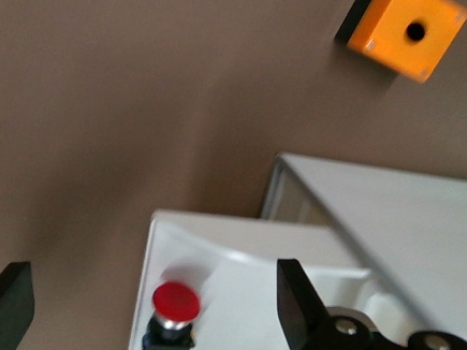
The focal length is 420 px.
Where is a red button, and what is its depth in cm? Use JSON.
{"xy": [176, 302], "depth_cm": 31.6}
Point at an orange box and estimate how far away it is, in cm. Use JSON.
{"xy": [403, 24], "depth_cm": 37.9}
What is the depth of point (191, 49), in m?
0.429
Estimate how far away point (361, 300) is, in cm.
28.6
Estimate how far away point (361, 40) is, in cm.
39.2
